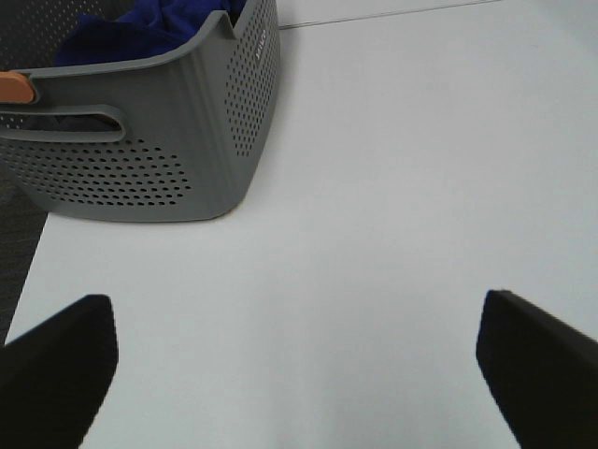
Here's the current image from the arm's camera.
Is the target, the grey basket at [187, 150], left or right of where the fingers are? left
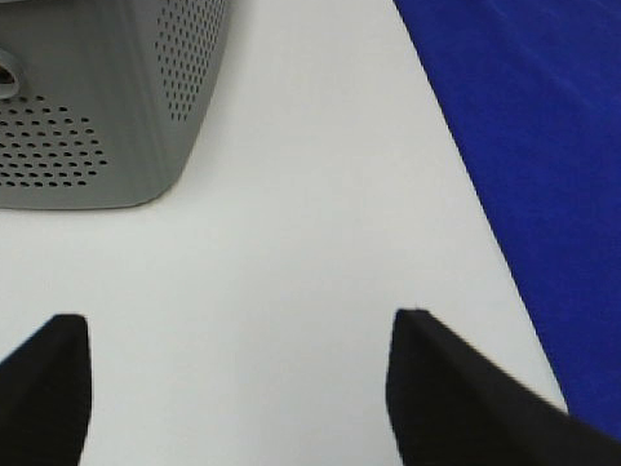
Is the target, the towel at [550, 102], left or right of where the fingers are? right
